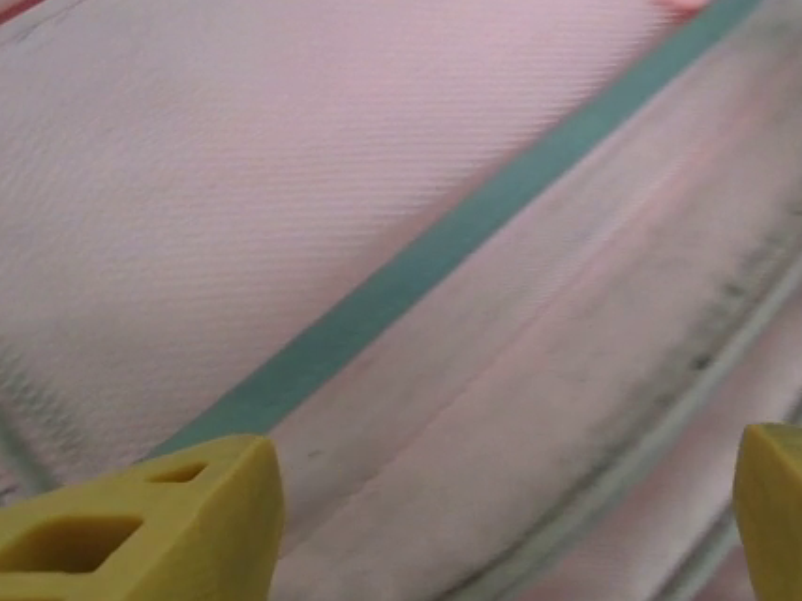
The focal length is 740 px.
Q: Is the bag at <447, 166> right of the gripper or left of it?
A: left
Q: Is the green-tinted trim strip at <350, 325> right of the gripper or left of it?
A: left
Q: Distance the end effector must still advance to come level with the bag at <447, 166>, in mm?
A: 76 mm
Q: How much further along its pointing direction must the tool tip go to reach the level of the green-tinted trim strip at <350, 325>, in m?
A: 0.045 m
